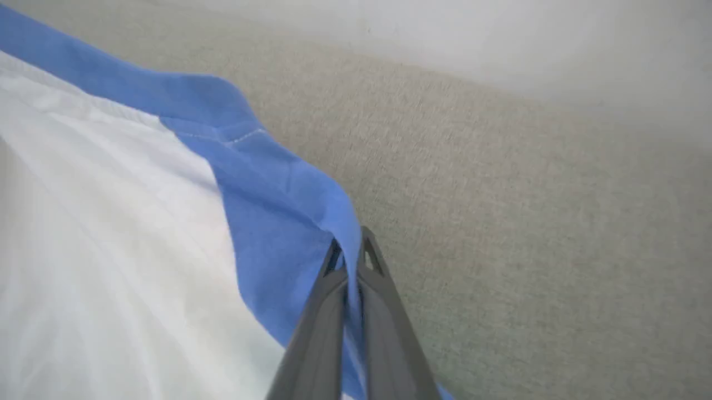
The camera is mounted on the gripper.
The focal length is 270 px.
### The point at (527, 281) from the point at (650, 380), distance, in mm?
88 mm

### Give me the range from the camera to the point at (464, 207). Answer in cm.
18.6 cm

